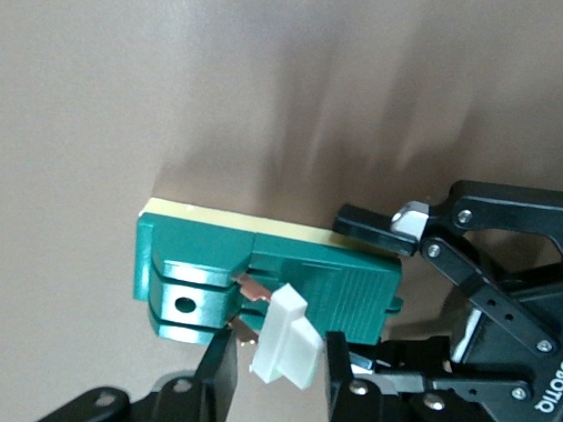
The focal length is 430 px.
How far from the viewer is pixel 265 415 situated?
264 mm

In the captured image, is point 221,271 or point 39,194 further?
point 39,194

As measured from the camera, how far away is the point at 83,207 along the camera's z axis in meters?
0.206

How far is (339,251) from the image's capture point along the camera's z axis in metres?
0.191

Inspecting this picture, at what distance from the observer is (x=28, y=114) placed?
188 mm

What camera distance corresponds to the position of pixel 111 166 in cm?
19.7

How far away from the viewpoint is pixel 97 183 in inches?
7.92

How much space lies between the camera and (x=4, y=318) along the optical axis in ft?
0.774

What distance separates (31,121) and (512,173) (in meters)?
0.217

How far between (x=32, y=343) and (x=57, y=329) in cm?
1.9

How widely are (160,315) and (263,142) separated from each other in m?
0.085

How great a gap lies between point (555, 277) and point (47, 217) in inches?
8.97

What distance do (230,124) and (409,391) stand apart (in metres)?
0.148

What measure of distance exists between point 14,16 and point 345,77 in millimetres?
136

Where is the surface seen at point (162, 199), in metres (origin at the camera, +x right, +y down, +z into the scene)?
(-0.056, -0.006, 0.203)

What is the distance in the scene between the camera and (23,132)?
192 millimetres

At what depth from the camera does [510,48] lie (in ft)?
0.561

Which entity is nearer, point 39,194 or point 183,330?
point 183,330

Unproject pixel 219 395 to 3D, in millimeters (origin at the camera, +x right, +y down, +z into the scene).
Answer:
(-20, 59, 138)

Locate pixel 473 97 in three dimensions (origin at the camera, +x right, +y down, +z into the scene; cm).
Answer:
(8.2, -4.9, 18.0)
